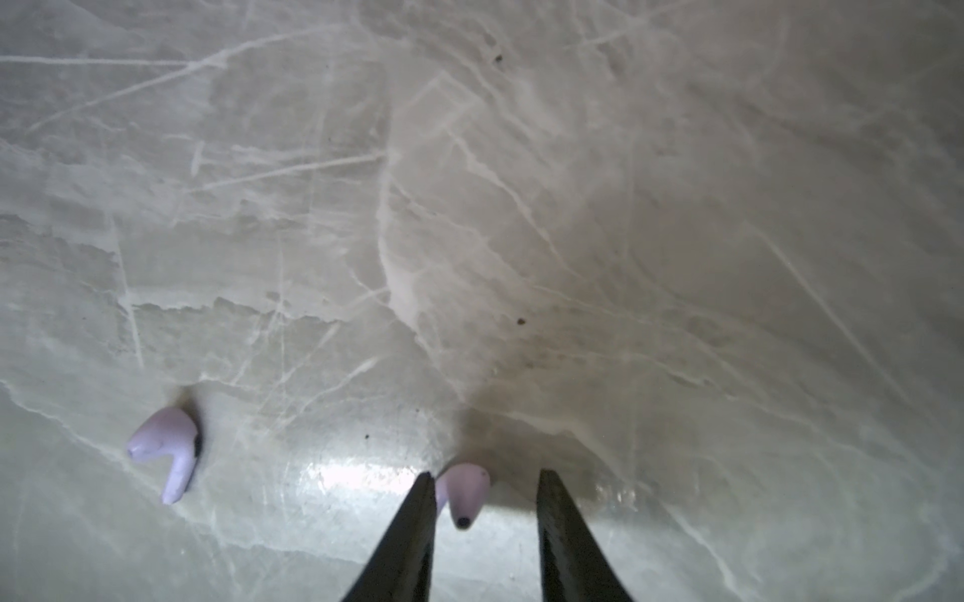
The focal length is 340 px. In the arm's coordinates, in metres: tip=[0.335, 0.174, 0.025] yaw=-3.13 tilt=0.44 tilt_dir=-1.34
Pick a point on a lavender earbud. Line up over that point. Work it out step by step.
Lavender earbud: pixel (165, 435)
Spot straight below the gripper: (486, 467)
Offset right in the image: about -0.103 m
Offset up in the image: about 0.009 m
Image right, in the arm's axes = (cos(yaw), sin(yaw)) = (cos(-3.13), sin(-3.13)) = (-1.000, -0.012)
Image up, in the arm's axes = (-sin(yaw), cos(yaw)) = (0.012, -1.000)
Move = offset right * image right + offset up * image up = -0.103 * (-1.000, -0.012) + 0.009 * (0.012, -1.000) = (0.103, -0.008) m
New position = tip + move = (0.335, 0.174) + (0.103, -0.008) = (0.438, 0.166) m
Distance to move = sqrt(0.103^2 + (-0.008)^2) = 0.103 m
Lined up before moving (within 0.02 m)? 0.103 >= 0.02, so no
